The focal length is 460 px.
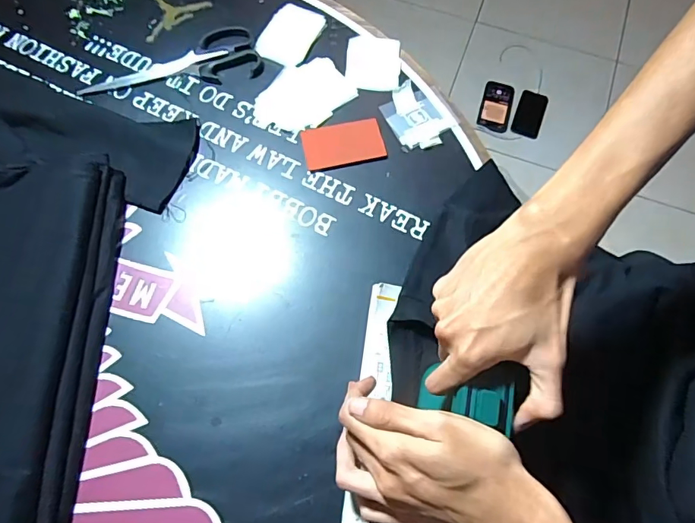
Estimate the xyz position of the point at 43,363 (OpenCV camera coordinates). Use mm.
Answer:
(-263, 88, 401)

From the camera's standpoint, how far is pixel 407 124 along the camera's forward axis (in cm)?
51.6

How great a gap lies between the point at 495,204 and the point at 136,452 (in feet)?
1.33

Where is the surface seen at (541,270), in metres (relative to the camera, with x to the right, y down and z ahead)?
(0.131, 0.006, 0.313)

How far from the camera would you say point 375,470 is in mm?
326

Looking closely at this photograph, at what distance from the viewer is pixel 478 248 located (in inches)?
13.59

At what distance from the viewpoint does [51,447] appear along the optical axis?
0.38 metres

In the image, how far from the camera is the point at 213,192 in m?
0.48

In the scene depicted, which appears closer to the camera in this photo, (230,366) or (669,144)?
(669,144)

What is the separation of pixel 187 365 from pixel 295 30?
40.1 centimetres

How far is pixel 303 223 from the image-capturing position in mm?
472

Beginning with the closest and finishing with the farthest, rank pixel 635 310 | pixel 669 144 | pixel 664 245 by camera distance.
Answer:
pixel 669 144 < pixel 635 310 < pixel 664 245

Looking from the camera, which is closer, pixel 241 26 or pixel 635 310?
pixel 635 310

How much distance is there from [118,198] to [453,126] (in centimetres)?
35.8

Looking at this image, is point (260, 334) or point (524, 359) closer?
point (524, 359)

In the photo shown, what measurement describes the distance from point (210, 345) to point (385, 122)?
0.30 meters

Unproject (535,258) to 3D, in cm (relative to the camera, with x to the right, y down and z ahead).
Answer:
(12.7, -0.2, 31.4)

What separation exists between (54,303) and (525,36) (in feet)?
4.33

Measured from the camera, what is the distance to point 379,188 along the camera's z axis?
48.7 cm

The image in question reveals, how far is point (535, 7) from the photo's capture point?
1.32m

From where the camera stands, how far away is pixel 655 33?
1.25m

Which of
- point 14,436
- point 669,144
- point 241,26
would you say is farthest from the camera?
point 241,26

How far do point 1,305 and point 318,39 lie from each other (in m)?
0.43
